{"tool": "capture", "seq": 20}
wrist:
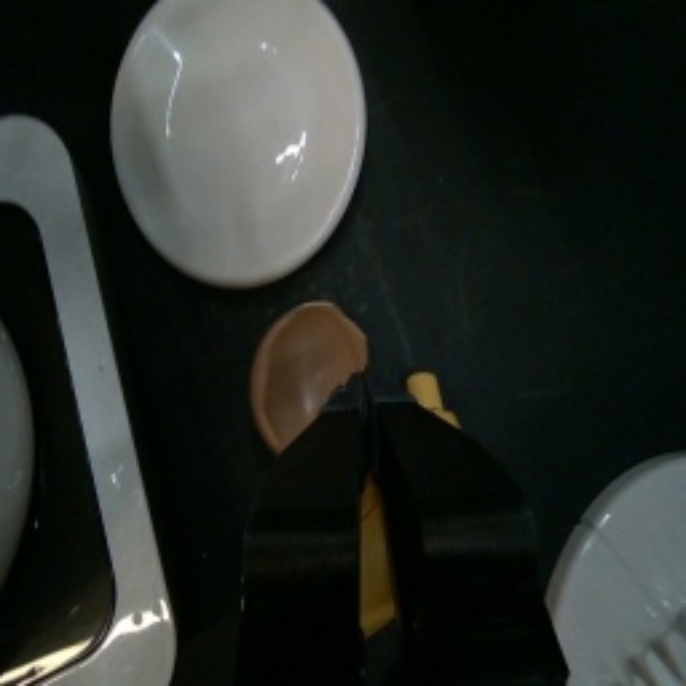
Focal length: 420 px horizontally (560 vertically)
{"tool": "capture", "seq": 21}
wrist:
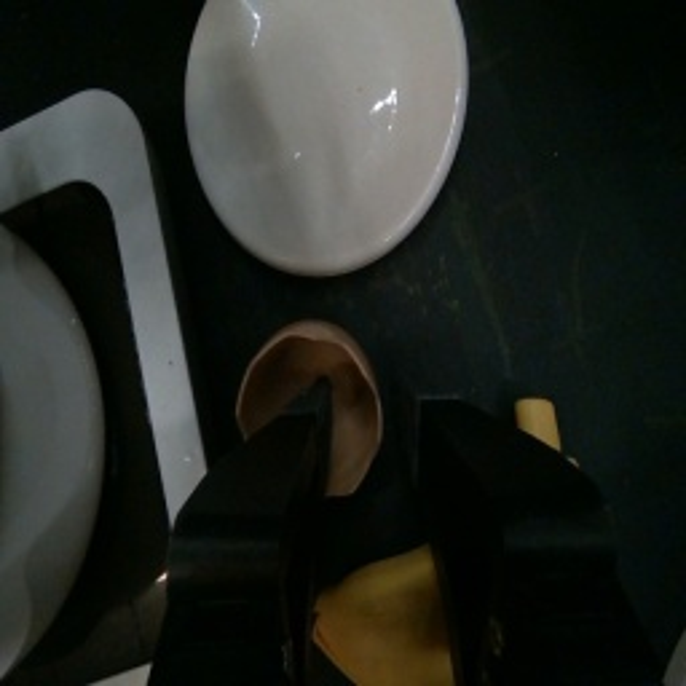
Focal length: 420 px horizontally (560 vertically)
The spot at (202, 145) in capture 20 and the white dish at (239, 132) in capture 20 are 1.5 centimetres apart.
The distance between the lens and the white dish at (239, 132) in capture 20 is 16.7 centimetres.
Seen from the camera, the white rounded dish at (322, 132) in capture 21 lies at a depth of 14.8 centimetres.
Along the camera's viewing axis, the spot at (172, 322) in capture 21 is 12.5 centimetres out.
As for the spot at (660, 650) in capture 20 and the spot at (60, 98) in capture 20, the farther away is the spot at (60, 98) in capture 20.
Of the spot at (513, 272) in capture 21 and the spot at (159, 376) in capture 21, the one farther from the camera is the spot at (513, 272) in capture 21.
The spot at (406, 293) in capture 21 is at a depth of 14.9 centimetres.
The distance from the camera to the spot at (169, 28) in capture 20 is 16.6 centimetres.
